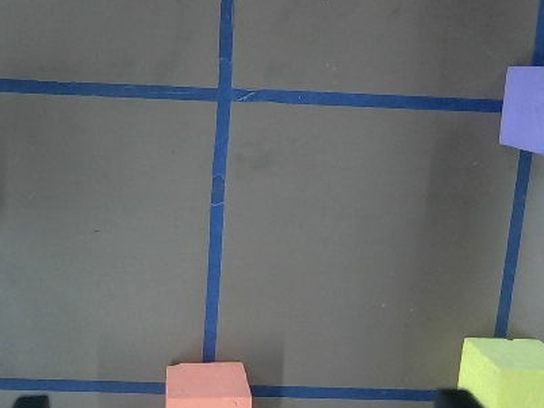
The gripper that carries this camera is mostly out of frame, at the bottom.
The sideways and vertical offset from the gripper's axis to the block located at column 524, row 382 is 9.0 inches right and 4.9 inches down.
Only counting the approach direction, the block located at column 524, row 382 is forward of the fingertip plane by 11.3 inches.
